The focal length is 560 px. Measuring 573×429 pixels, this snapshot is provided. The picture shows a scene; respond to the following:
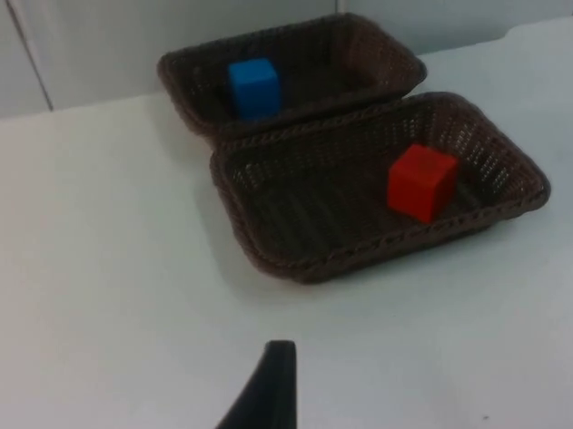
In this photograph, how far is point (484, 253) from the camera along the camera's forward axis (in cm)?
54.0

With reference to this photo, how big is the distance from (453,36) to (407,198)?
1.369ft

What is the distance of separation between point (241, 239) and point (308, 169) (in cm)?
16.1

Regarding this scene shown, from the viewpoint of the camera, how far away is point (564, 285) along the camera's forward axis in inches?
20.05

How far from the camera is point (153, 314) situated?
0.502 m

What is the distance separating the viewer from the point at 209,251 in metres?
0.554

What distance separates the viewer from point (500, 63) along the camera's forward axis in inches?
31.36

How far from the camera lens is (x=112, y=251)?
1.832 feet

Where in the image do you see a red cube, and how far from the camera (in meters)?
(421, 182), 0.523 meters

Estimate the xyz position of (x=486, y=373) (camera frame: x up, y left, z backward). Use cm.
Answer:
(-12.8, -16.1, -44.9)

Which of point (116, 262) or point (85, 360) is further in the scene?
point (116, 262)

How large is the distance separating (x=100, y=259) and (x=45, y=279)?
0.052 meters

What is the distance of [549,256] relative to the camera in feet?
1.755

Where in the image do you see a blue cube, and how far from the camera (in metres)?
[253, 86], 0.652 metres

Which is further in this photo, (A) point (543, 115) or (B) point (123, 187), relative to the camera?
(A) point (543, 115)

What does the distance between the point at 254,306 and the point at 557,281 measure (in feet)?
0.913

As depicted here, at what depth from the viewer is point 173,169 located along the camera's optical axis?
2.136ft

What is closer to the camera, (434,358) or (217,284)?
(434,358)

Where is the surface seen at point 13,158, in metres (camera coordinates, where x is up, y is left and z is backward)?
(0.067, 0.326, -0.675)
